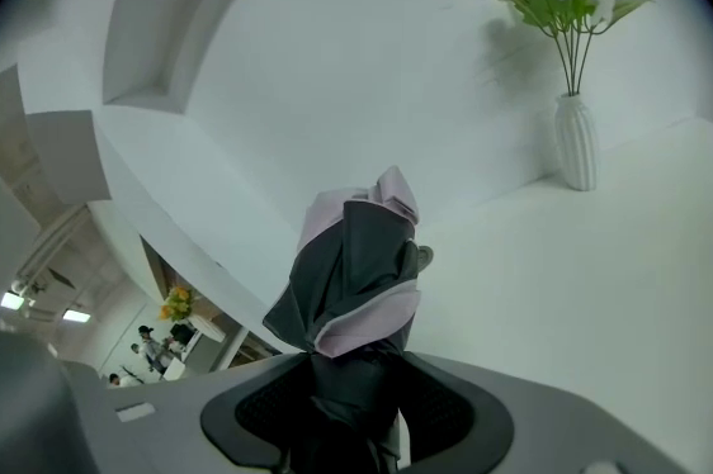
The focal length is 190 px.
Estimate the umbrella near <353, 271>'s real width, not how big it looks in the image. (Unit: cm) 7.5 cm
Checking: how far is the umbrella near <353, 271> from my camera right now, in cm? 9.9 cm
